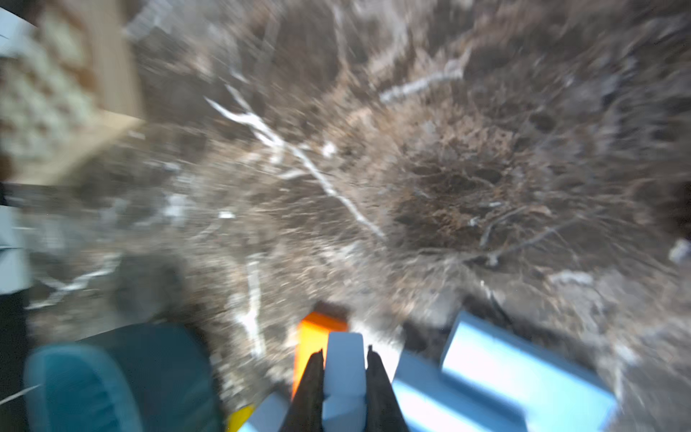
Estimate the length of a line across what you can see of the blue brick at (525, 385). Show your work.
Physical size ≈ 2.8 cm
Edge pixels: (515, 407), (543, 348)
Size in the image = sqrt((543 - 515)^2 + (407 - 348)^2) = 65 px
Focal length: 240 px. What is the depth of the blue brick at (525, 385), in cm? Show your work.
Depth = focal length * physical size / size in the image = 240 * 2.8 / 65 = 10.3 cm
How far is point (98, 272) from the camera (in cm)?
28.7
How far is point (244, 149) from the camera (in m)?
0.18
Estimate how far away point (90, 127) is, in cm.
21.8
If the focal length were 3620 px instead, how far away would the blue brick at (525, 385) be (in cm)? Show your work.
Depth = focal length * physical size / size in the image = 3620 * 2.8 / 65 = 155.9 cm
